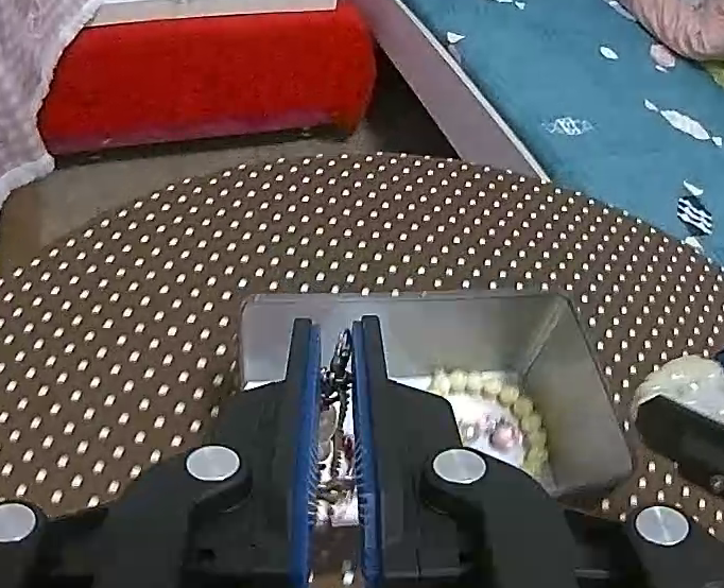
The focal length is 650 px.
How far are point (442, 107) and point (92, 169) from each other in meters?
0.779

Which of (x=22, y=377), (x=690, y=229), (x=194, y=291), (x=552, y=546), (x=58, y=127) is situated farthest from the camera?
(x=58, y=127)

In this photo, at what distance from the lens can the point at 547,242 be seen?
0.412m

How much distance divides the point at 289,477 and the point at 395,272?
296 millimetres

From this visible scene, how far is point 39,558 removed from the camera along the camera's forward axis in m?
0.064

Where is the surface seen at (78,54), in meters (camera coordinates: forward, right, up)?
(1.122, -0.552, 0.446)

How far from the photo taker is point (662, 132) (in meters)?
1.089

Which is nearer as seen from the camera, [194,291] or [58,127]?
[194,291]

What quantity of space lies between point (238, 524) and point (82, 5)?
50.82 inches

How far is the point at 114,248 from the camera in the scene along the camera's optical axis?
1.146ft

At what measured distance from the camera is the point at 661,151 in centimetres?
105.0

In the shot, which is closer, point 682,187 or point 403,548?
point 403,548

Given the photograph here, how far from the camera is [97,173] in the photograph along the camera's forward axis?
1358mm

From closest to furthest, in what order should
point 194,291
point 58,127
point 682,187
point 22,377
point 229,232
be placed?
point 22,377, point 194,291, point 229,232, point 682,187, point 58,127

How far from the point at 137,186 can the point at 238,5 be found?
0.449 m

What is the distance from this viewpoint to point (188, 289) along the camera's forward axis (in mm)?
343

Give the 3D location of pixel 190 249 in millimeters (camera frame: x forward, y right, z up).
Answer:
(359, -96, 23)

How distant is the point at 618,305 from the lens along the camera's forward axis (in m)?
0.385

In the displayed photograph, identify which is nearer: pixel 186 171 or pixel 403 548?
pixel 403 548

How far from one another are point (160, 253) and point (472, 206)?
0.199 metres

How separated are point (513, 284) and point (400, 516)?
316 mm

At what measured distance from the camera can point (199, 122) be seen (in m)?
1.368

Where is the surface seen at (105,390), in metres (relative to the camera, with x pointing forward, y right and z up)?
(0.295, -0.121, -0.049)
